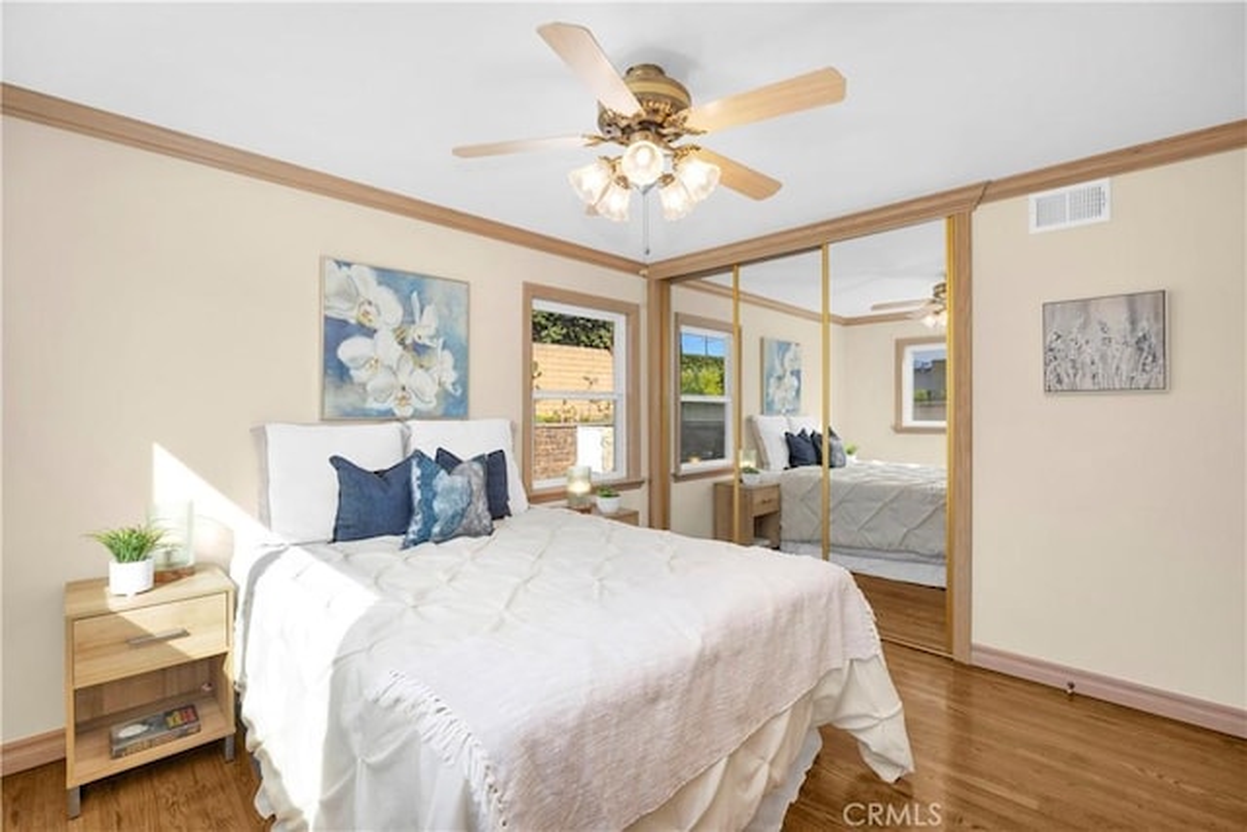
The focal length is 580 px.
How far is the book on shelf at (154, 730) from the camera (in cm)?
204.1
